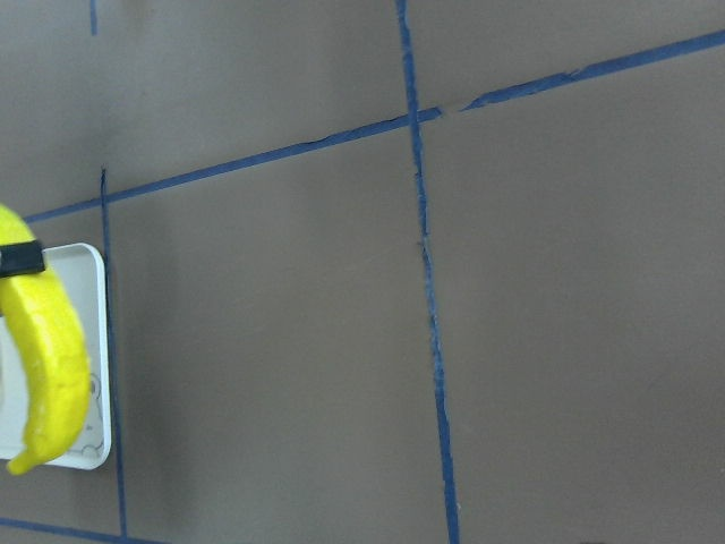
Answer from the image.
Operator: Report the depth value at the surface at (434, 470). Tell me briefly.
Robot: 0.442 m or so.
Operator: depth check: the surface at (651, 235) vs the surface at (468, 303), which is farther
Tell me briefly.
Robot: The surface at (468, 303), by depth.
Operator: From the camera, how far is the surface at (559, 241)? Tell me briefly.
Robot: 0.402 m or so.
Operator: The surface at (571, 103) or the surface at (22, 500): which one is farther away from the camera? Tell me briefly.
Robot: Farther: the surface at (22, 500)
